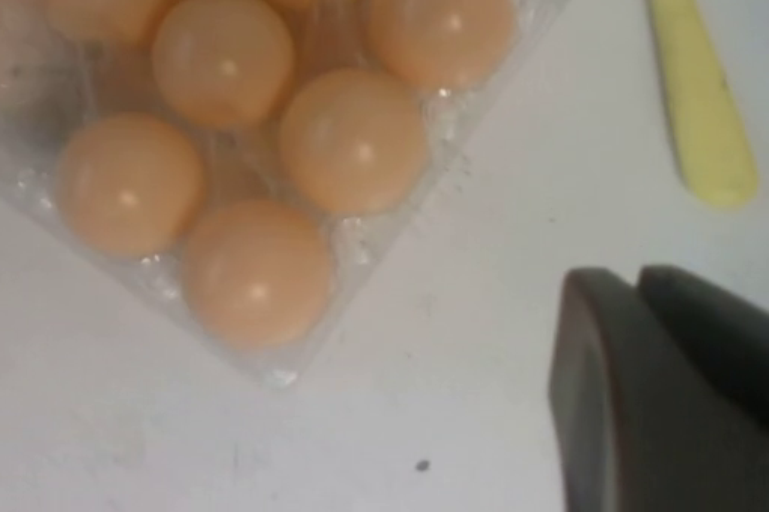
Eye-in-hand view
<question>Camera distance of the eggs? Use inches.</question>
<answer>approx. 10.5 in</answer>
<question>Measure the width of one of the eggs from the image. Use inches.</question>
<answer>approx. 1.6 in</answer>
